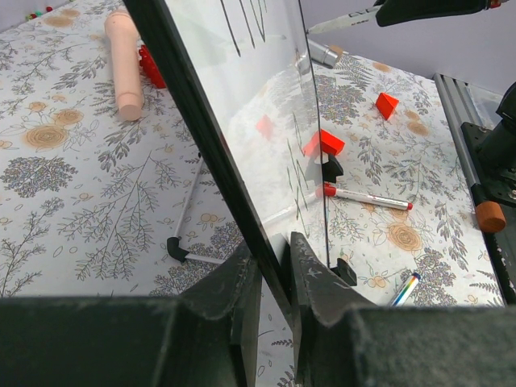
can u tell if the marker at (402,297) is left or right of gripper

right

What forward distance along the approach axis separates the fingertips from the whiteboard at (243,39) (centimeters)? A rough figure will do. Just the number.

3

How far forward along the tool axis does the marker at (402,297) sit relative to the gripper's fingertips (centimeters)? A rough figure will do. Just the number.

6

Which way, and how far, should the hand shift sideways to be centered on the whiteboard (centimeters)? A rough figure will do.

left: 1

